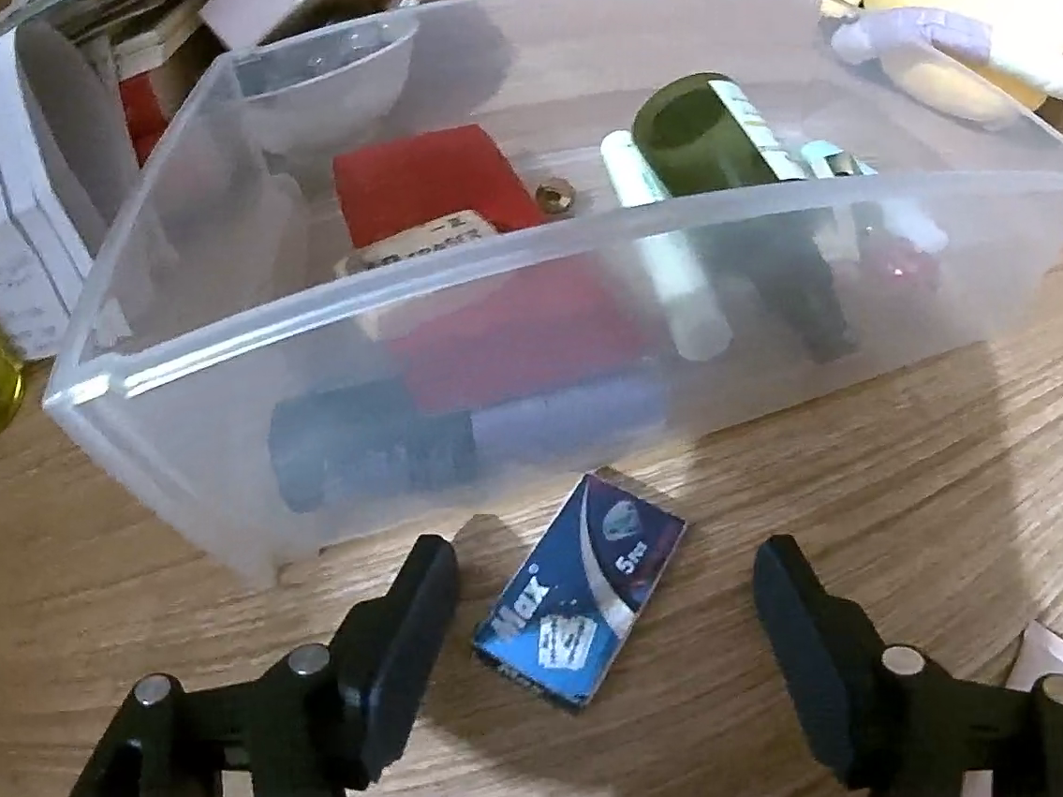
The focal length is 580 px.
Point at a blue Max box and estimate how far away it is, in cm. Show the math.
Pixel: (558, 625)
Edge pixels: (526, 559), (634, 621)
Apparent size = sqrt((634 - 526)^2 + (621 - 559)^2) = 125 px
Real size: about 2.6 cm
Depth = focal length * real size / apparent size = 580 * 2.6 / 125 = 12.1 cm
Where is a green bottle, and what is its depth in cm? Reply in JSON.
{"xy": [699, 130], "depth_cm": 15.4}
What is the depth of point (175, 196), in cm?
9.8
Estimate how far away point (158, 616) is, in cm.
10.8
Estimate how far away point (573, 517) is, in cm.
12.5
